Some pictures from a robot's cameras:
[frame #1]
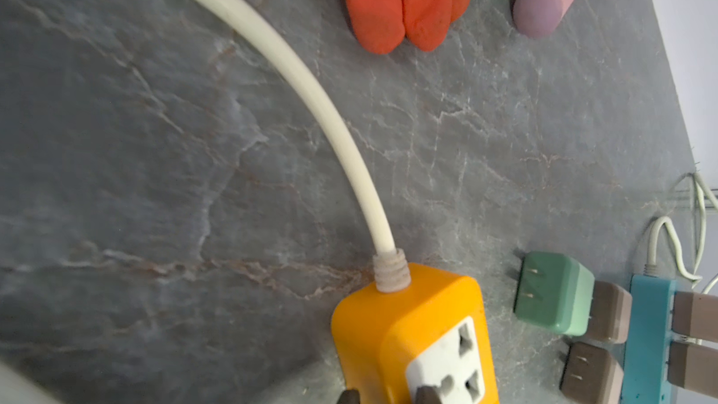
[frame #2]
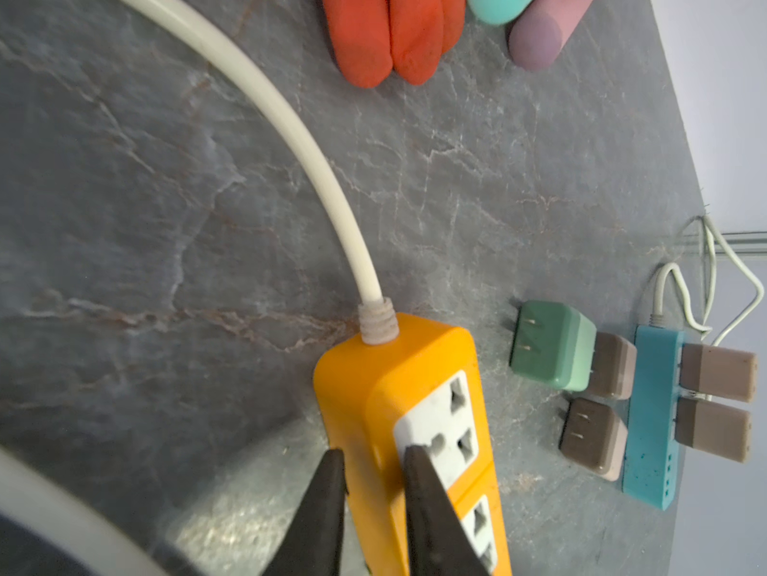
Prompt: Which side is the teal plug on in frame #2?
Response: Right.

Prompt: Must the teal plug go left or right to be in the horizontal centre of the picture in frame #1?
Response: Left.

